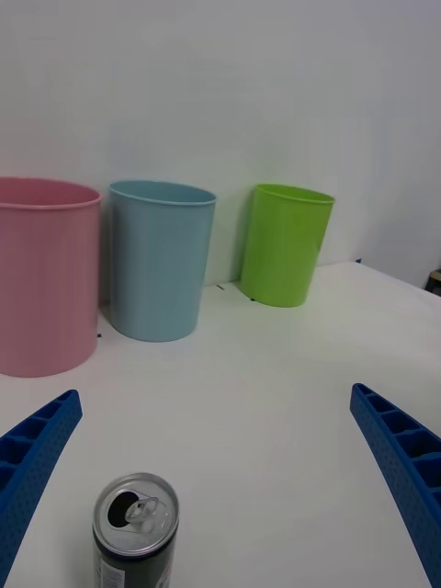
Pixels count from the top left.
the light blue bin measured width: 142 millimetres
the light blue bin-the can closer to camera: The can
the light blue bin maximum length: 267 millimetres
